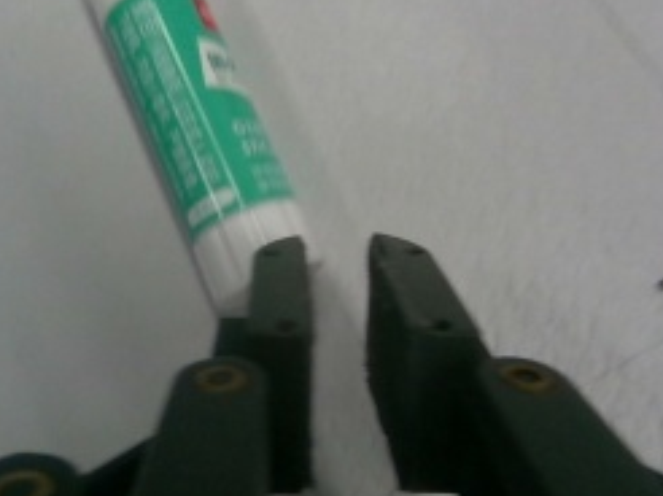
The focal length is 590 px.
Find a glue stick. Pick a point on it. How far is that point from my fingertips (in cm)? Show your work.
Where the fingertips would meet: at (331, 287), depth ≈ 11.2 cm
Glue stick: at (219, 168), depth ≈ 11.3 cm
Ahead = object depth − fingertip depth = 11.3 − 11.2 = 0.1 cm
Right of the fingertips ≈ -2.1 cm
Down from the fingertips ≈ -2.3 cm
Straight-line distance = √(ahead² + right² + down²) = √(0.1² + (-2.1)² + (-2.3)²) = 3.1 cm
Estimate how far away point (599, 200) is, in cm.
13.5
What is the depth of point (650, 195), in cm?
13.4
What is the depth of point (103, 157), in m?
0.15
